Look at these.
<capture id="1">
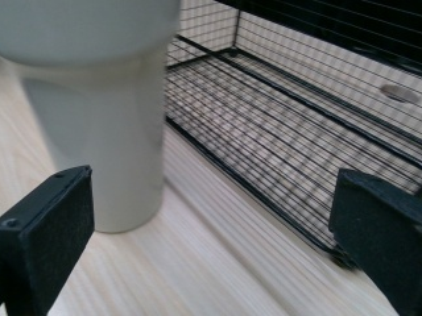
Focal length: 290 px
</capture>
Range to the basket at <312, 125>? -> 34.2 cm.
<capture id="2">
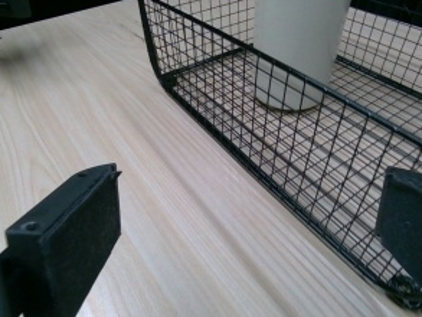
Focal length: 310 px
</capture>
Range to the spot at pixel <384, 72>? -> 35.6 cm, roughly.
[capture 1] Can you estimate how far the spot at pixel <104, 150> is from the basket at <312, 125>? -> It's about 25.8 cm.
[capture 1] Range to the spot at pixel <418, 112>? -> 38.4 cm or so.
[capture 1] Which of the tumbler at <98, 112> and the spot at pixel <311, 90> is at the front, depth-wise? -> Pretty sure it's the tumbler at <98, 112>.
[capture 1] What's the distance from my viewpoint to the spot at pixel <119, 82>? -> I'd say 13.1 cm.
